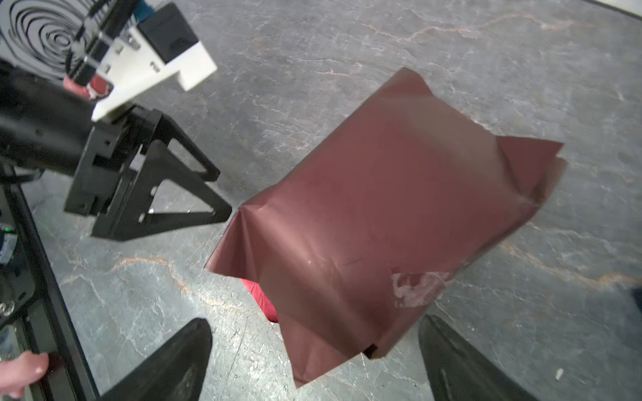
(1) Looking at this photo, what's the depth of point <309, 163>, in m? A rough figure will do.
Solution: 0.18 meters
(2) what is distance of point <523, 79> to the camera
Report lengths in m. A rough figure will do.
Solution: 0.27 meters
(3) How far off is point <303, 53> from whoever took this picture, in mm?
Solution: 342 millimeters
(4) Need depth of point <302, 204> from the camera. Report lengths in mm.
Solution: 171 millimeters
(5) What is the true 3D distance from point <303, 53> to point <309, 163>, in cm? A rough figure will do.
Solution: 24 centimeters
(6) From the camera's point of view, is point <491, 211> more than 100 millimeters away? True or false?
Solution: true
